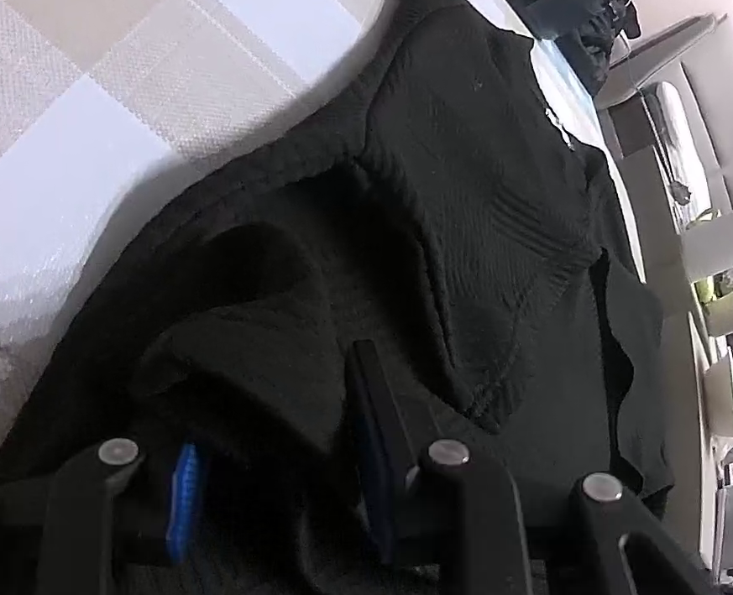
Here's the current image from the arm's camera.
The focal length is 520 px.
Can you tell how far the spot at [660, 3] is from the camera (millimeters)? 2539 mm
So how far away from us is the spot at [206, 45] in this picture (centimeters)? 17.9 cm
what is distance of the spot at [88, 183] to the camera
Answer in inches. 5.1 in
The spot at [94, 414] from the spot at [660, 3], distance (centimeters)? 363.3 cm
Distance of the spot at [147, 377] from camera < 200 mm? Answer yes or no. yes
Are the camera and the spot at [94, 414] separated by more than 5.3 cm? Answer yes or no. yes
